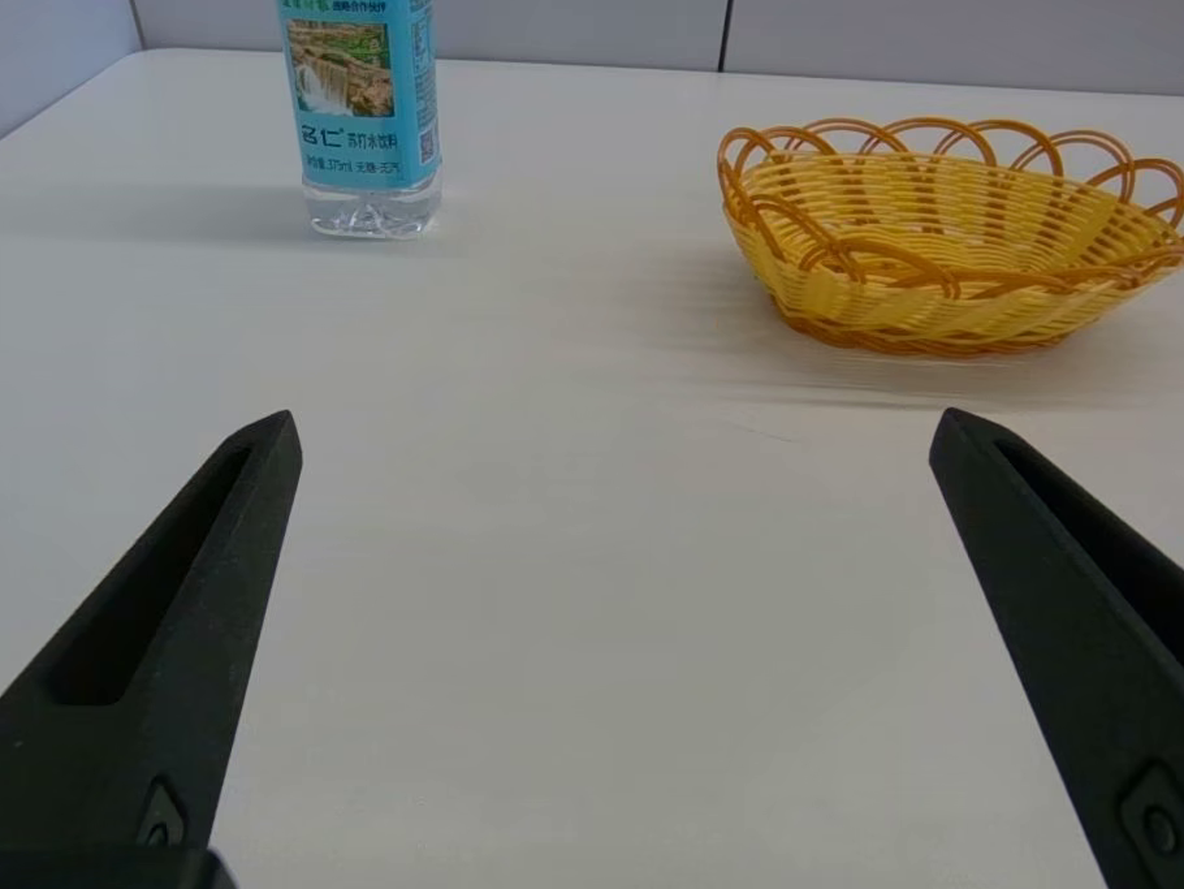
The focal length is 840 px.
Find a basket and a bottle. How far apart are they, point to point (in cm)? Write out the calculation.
Basket: at (947, 276), depth ≈ 28.9 cm
Bottle: at (358, 38), depth ≈ 31.9 cm
Gap across the image ≈ 23.3 cm
Depth gap = 31.9 − 28.9 = 3.0 cm
Straight-line distance = √(gap across the image² + depth gap²) = √(23.3² + 3.0²) = 23.5 cm
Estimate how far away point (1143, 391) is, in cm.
30.8
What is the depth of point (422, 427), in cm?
27.7
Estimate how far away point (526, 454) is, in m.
0.268
